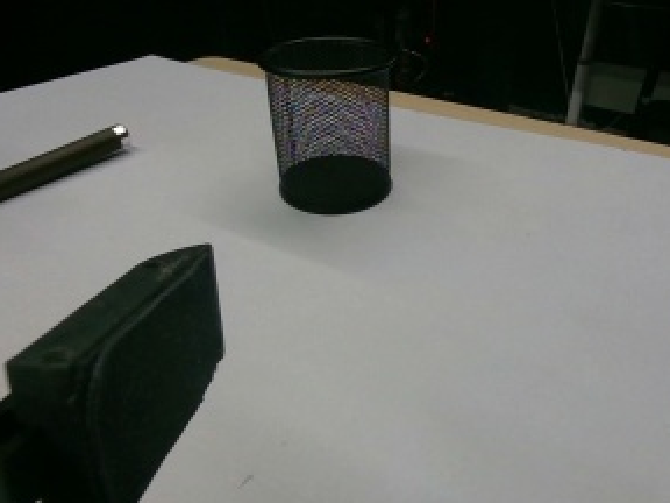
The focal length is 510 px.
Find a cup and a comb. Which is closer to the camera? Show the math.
Cup: pixel (331, 122), depth ~ 31.2 cm
Comb: pixel (24, 171), depth ~ 36.0 cm
Comparison: 31.2 < 36.0
Closer: cup
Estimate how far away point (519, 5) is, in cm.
181.7
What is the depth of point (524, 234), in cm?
33.3
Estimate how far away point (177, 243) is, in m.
0.316
